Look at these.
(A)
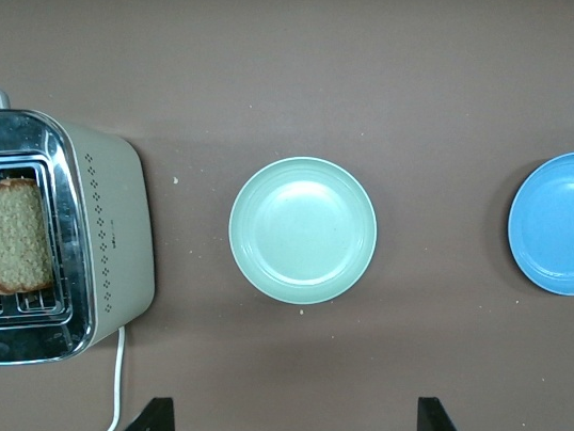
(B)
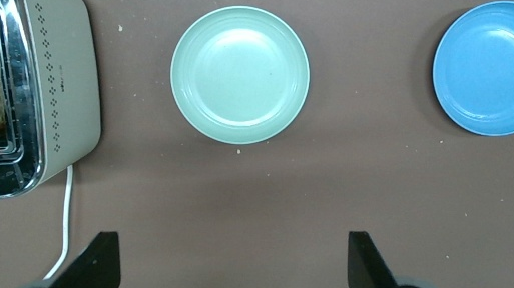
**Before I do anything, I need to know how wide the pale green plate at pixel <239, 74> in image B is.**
The pale green plate at pixel <239, 74> in image B is roughly 199 millimeters across.

